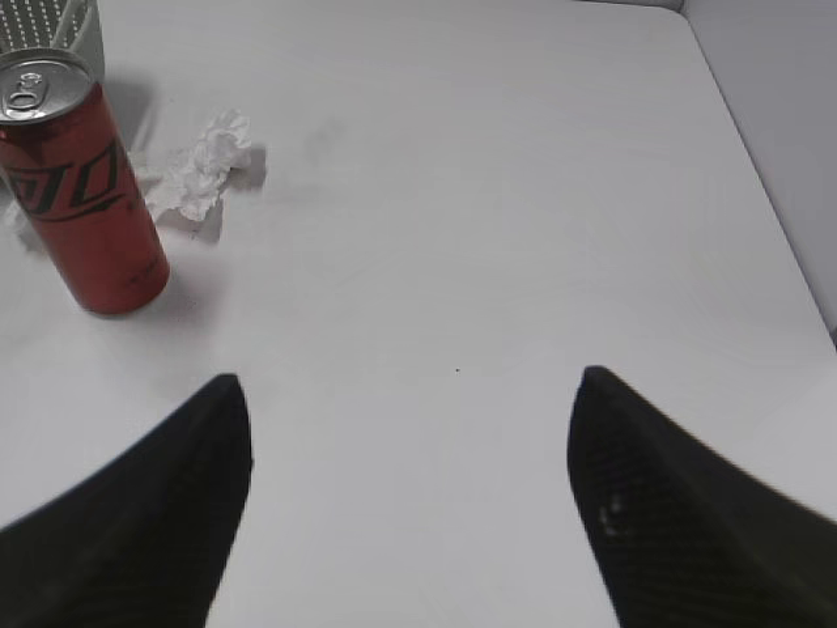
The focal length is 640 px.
The arm's lateral step to align the jaws with the can near 66,166 is 6 inches to the left.
The approach depth from the fingertips to the can near 66,166 is about 8 inches.
